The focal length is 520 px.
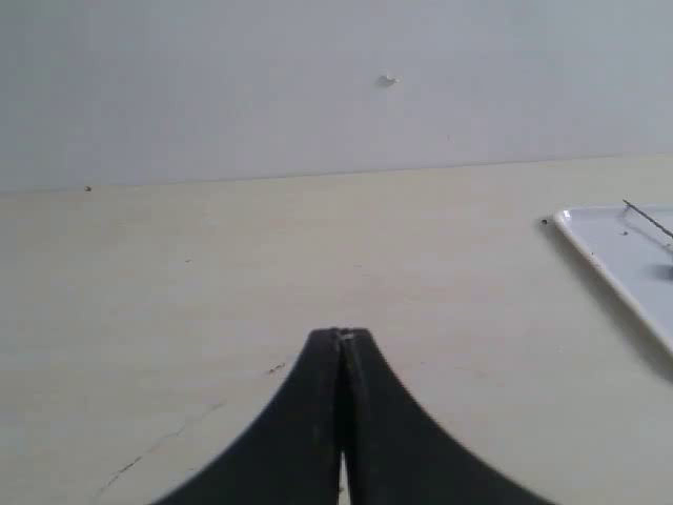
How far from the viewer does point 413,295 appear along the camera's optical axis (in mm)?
454

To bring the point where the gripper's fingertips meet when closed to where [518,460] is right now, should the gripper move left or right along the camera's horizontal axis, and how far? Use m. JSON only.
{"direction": "right", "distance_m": 0.108}

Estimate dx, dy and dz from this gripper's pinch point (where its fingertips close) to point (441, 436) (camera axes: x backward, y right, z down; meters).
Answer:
(0.045, 0.014, -0.002)

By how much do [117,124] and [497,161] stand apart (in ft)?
1.648

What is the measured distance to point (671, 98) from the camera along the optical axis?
705 mm

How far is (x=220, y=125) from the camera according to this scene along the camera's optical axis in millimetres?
653

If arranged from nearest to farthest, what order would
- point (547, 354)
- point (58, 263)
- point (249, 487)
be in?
point (249, 487) < point (547, 354) < point (58, 263)

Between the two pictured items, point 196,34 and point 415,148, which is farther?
point 415,148

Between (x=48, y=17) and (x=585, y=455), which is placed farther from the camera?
(x=48, y=17)

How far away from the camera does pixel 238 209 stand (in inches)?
24.08

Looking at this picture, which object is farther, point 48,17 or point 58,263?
point 48,17

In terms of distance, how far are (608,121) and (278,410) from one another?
2.487 feet

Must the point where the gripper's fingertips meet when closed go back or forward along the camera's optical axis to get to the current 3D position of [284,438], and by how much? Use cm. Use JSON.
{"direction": "back", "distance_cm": 4.6}

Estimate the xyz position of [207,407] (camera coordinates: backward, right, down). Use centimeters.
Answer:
(-35.3, -8.6, 12.1)

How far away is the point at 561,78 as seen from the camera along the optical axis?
0.674 meters

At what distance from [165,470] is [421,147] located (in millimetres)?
513

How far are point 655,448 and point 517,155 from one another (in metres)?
0.475

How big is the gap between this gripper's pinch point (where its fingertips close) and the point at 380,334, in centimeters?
30.0

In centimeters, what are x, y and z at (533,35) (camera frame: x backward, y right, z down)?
(-64.2, 24.5, -23.8)

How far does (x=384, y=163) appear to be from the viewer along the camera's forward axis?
2.316 feet

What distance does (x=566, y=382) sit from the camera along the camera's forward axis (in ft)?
1.189

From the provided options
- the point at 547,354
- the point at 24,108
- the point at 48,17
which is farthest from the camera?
the point at 24,108

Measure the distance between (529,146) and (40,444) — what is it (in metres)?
0.648

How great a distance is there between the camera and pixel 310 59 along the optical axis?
626mm

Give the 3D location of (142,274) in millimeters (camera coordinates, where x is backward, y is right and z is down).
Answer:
(-498, -184, 43)

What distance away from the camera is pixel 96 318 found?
441 millimetres

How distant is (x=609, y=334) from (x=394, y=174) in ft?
1.145
